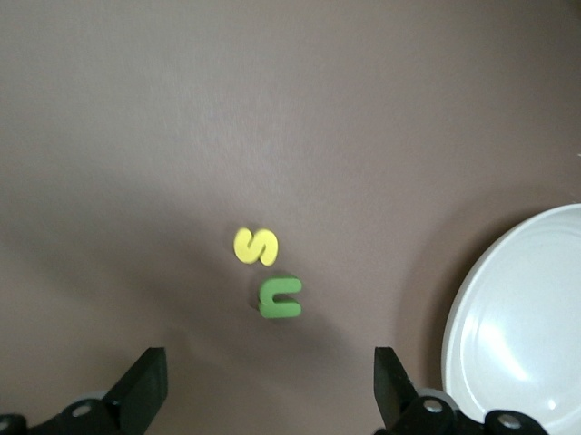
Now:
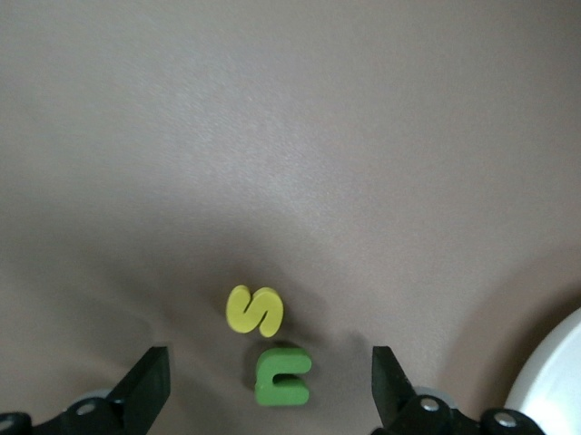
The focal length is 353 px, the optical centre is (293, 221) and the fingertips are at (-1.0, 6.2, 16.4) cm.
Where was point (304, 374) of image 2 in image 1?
[297, 293]
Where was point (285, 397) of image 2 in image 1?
[283, 311]
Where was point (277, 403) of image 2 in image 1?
[277, 316]
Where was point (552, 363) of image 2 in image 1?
[475, 284]
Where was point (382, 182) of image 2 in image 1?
[350, 142]
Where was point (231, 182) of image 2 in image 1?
[231, 146]
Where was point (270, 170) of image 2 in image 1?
[262, 136]
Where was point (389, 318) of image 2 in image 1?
[360, 249]
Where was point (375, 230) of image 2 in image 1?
[346, 181]
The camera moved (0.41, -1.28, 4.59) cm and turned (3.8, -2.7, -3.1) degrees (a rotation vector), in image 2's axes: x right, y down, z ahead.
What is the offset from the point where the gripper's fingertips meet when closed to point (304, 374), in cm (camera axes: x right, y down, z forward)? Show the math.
In image 1: (297, 293)
Lens distortion: small
With the camera's turn undone = (297, 293) rotated by (-3.8, 2.7, 3.1) degrees = (309, 318)
Shift in y = 318 − 374 = -56 px
Pixels from centre = 318 − 221 = 97 px
Depth = (focal length × move down − pixels from centre × move ahead) / shift = (353 × (-1.28) − 97 × 4.59) / (-56) = (-451.84 − 445.23) / (-56) = -897.07 / (-56) = 16.0 cm
Right of the camera = (x − centre x) × depth / focal length = (304 − 293) × 16.0 / 353 = 0.5 cm
Down from the camera = (y − centre y) × depth / focal length = (374 − 221) × 16.0 / 353 = 6.9 cm
Offset = (right, down, depth) − fingertips = (0.5, 6.9, 16.0) − (-1.0, 6.2, 16.4) = (1.5, 0.7, -0.4) cm
Between the fingers? yes
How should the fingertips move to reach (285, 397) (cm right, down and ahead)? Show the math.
In image 1: (283, 311)
Lens distortion: small
With the camera's turn undone = (283, 311) rotated by (-3.8, 2.7, 3.1) degrees = (294, 336)
Shift in y = 336 − 397 = -61 px
Pixels from centre = 336 − 221 = 115 px
Depth = (focal length × move down − pixels from centre × move ahead) / shift = (353 × (-1.28) − 115 × 4.59) / (-61) = (-451.84 − 527.85) / (-61) = -979.69 / (-61) = 16.1 cm
Right of the camera = (x − centre x) × depth / focal length = (285 − 293) × 16.1 / 353 = -0.4 cm
Down from the camera = (y − centre y) × depth / focal length = (397 − 221) × 16.1 / 353 = 8.0 cm
Offset = (right, down, depth) − fingertips = (-0.4, 8.0, 16.1) − (-1.0, 6.2, 16.4) = (0.6, 1.8, -0.3) cm
Between the fingers? no
